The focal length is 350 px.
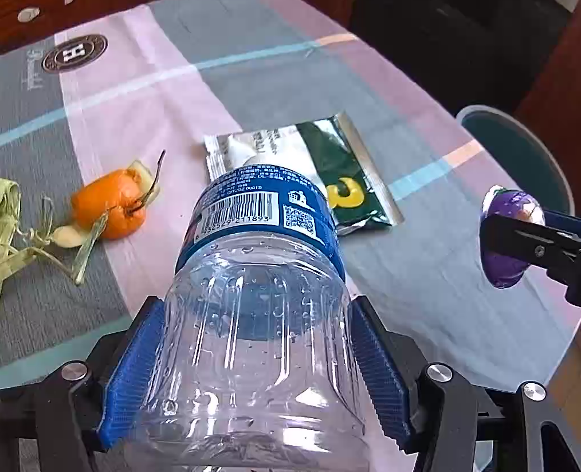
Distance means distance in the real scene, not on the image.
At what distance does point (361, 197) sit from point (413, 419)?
194 millimetres

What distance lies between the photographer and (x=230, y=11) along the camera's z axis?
380 millimetres

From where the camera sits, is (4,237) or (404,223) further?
(404,223)

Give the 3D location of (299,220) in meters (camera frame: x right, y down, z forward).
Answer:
(0.003, -0.005, 0.120)

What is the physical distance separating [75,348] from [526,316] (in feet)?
1.03

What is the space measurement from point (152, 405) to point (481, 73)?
0.93 m

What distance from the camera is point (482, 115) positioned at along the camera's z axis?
17.79 inches

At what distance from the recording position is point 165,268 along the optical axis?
0.20 meters

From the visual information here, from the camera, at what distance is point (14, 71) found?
0.903 feet

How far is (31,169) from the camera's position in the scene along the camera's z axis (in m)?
0.22

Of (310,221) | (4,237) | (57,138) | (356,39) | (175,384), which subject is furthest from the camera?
(356,39)

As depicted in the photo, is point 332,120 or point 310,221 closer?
point 310,221

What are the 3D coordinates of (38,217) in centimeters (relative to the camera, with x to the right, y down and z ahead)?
(-17.6, -1.1, 20.2)

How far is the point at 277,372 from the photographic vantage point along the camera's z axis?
0.09 m

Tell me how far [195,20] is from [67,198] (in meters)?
0.28

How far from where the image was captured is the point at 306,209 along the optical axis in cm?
12.6

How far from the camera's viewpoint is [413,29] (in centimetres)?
81.5

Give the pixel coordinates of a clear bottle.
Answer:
(258, 325)
